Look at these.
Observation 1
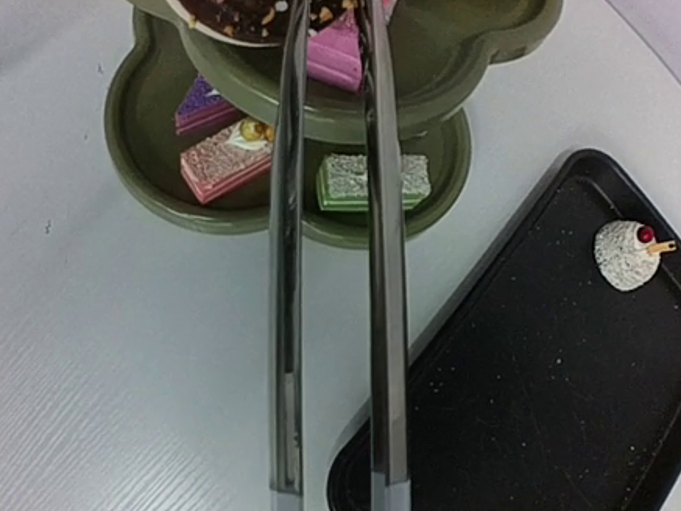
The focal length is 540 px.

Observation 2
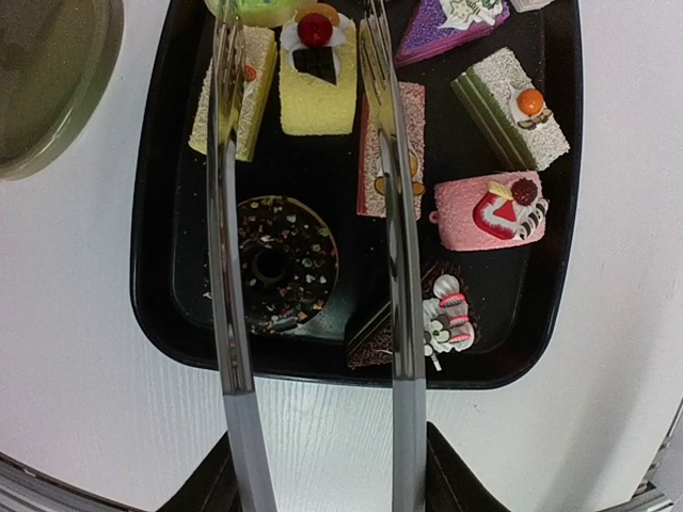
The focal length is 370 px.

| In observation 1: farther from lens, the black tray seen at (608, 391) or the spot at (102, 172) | the black tray seen at (608, 391) |
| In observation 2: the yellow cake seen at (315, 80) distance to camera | 140 mm |
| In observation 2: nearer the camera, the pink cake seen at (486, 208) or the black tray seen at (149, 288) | the pink cake |
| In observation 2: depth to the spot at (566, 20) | 166 mm |
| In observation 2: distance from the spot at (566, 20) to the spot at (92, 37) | 295 mm |
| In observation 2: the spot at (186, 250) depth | 195 mm |
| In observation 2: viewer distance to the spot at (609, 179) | 203 mm |
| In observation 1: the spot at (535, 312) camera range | 370 mm |
